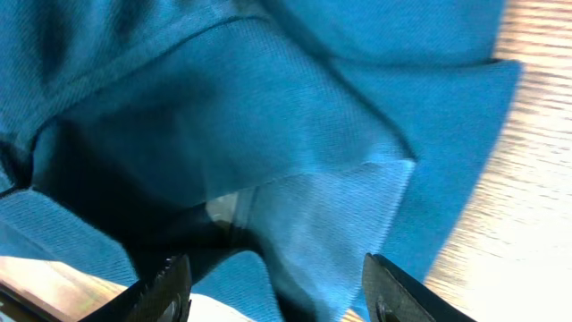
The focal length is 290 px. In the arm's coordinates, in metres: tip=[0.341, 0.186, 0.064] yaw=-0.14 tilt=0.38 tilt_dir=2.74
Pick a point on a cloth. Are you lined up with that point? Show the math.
Cloth: at (318, 106)
Where the gripper would land: (319, 204)
Offset right in the image ≈ -0.002 m
Offset up in the image ≈ 0.045 m
Image right, in the arm's axes = (cos(yaw), sin(yaw)) = (cos(-0.14), sin(-0.14)) = (0.990, -0.140)
Image up, in the arm's axes = (-sin(yaw), cos(yaw)) = (0.140, 0.990)
Move = offset right · image right + offset up · image up = -0.002 · (0.990, -0.140) + 0.045 · (0.140, 0.990) = (0.004, 0.045) m
New position = tip + move = (0.341, 0.186) + (0.004, 0.045) = (0.345, 0.231) m
Distance to move = √(0.004² + 0.045²) = 0.045 m
Lined up (within 0.02 m)? 0.045 ≥ 0.02, so no
